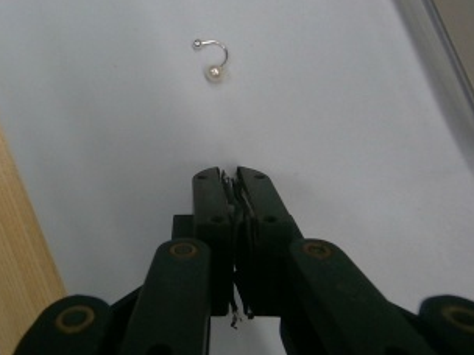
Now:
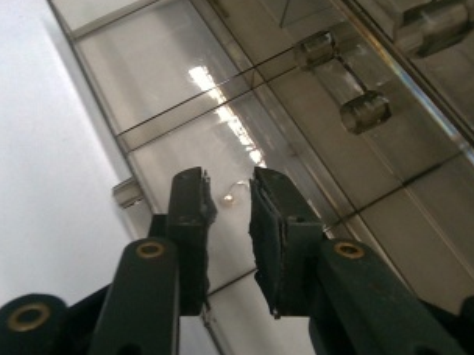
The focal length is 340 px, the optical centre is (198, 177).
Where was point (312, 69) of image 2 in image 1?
moved
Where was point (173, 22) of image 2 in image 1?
out of view
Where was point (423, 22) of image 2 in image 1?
moved
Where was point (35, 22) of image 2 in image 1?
out of view
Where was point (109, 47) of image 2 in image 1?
out of view
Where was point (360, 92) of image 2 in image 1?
moved
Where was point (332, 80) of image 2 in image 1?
moved
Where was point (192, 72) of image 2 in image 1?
out of view
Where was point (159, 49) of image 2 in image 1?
out of view
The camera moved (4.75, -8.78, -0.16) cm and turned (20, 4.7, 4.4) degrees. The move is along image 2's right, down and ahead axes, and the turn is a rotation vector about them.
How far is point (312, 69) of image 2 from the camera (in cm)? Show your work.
Match in image 1: it moved, so can't triangulate
Depth by eye ≈ 10.7 cm
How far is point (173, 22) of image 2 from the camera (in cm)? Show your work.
Match in image 1: out of view, so can't triangulate
Depth by eye ≈ 17.7 cm
